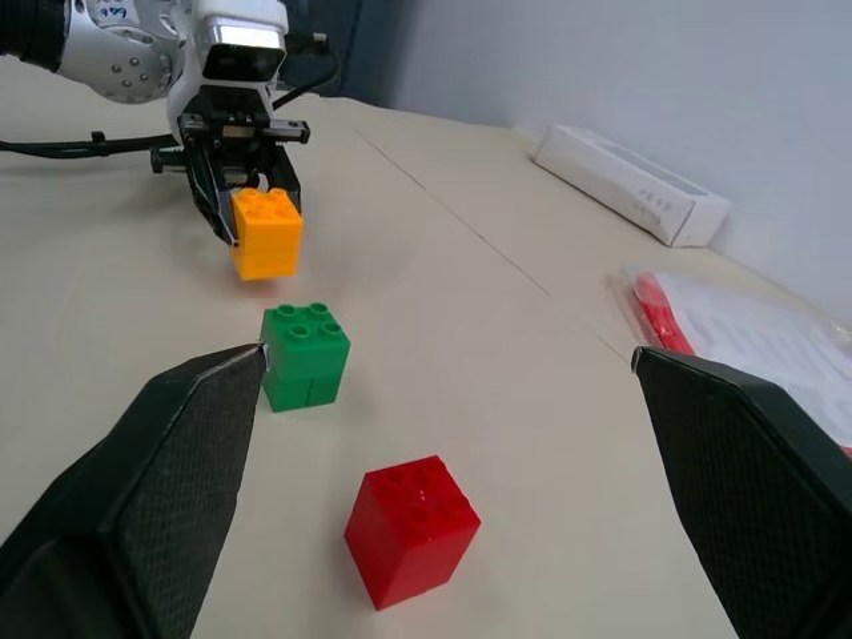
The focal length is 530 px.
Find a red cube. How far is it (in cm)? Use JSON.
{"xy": [412, 530], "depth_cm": 16.4}
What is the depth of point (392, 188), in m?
0.527
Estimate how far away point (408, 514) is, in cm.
16.9
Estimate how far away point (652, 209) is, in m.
0.669
